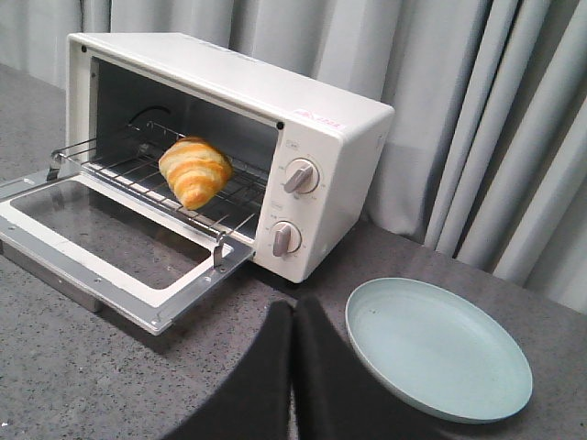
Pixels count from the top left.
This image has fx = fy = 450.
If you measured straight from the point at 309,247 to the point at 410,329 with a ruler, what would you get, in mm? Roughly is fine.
The straight-line distance between the point at 309,247 and the point at 410,329 is 157 mm.
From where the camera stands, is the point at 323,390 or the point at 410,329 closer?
Depth-wise, of the point at 323,390 and the point at 410,329, the nearer is the point at 323,390.
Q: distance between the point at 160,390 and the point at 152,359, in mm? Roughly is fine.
The estimated distance from the point at 152,359 to the point at 160,390 is 34 mm.
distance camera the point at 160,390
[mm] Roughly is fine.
Measured from the camera, the point at 160,390 is 375 mm away.
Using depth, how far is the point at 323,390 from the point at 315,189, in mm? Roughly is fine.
Measured point to point, the point at 323,390 and the point at 315,189 are 388 mm apart.
